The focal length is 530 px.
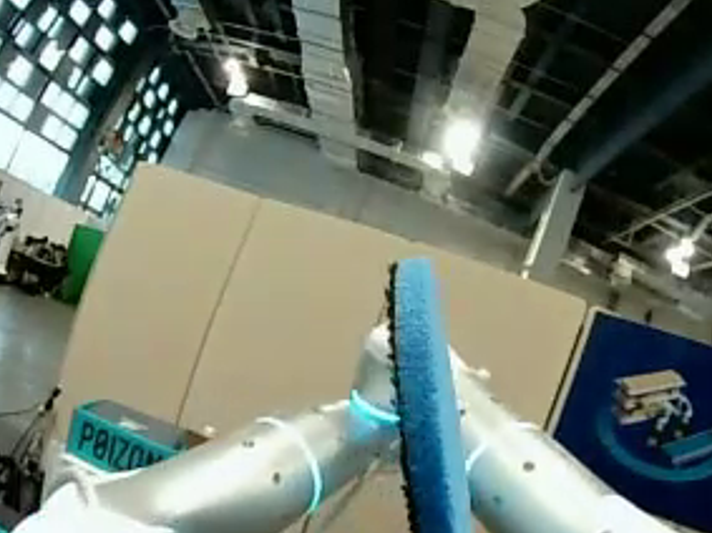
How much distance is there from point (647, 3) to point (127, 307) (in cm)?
555.5

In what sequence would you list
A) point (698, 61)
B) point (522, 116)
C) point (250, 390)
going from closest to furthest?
point (250, 390) < point (698, 61) < point (522, 116)

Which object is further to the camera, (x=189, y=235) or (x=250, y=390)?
(x=189, y=235)

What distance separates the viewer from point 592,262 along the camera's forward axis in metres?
8.491

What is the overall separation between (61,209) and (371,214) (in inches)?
209.10

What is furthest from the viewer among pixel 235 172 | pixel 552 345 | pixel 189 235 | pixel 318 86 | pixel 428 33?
pixel 235 172

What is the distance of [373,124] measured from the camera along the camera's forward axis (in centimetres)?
906.3

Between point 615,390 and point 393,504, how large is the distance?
3.372 feet

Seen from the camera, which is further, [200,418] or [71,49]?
[71,49]

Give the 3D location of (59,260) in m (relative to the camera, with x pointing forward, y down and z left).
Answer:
(7.349, -0.318, 4.620)

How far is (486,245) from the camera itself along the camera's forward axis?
867.3 centimetres

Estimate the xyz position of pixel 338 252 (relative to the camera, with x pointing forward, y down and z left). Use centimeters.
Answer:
(236.4, -6.2, 7.9)

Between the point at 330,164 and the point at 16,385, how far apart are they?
654.4cm

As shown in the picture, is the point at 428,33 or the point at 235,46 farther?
the point at 235,46

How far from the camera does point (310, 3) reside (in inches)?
249.89

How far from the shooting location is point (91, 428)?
1.528 metres

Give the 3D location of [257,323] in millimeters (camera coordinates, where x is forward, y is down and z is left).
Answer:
(2346, 239, 441)

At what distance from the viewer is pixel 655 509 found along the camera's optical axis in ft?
4.835

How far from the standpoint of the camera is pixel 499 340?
2.084m

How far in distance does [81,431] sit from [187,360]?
0.847m

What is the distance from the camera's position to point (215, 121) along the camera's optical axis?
967.5cm

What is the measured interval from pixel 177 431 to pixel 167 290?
912mm

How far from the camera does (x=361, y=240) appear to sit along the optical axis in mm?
2360
